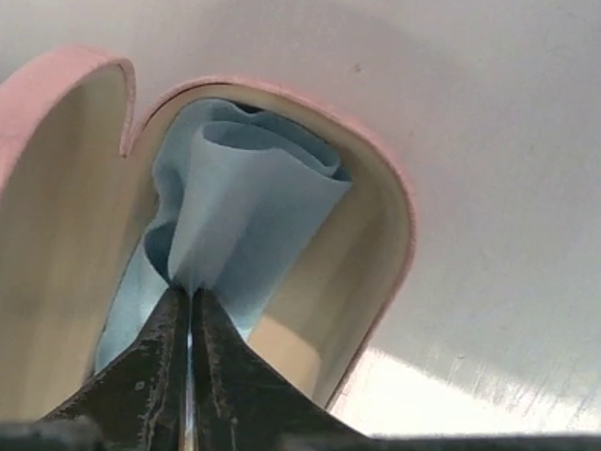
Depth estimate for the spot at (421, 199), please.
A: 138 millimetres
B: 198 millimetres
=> A
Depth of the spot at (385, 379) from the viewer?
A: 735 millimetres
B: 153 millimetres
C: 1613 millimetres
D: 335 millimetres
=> B
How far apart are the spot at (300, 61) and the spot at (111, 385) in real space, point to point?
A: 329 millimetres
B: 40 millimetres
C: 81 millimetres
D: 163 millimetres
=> C
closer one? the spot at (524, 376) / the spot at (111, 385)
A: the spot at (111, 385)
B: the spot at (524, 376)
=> A
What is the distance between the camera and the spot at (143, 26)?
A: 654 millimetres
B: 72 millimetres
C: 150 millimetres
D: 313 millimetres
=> C
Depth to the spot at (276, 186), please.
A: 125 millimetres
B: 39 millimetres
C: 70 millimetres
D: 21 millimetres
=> A
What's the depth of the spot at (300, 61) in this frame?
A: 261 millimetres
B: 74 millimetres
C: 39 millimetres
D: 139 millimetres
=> D
